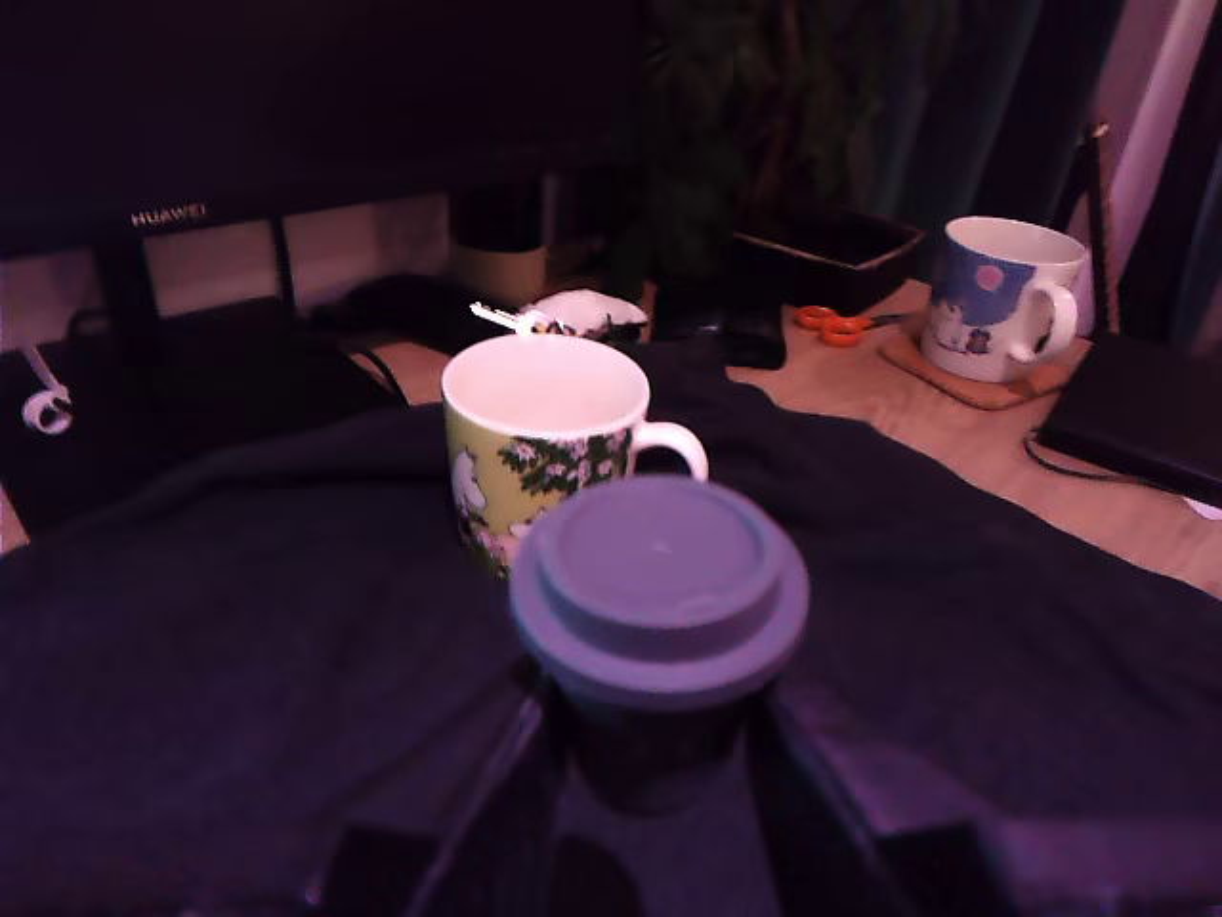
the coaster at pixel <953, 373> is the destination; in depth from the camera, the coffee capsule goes farther
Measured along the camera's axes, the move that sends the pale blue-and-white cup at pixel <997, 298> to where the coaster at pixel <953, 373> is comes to 1 cm left, 4 cm down and 4 cm forward.
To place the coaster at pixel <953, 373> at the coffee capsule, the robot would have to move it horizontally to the left in the image.
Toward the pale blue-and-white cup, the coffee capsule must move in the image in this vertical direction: up.
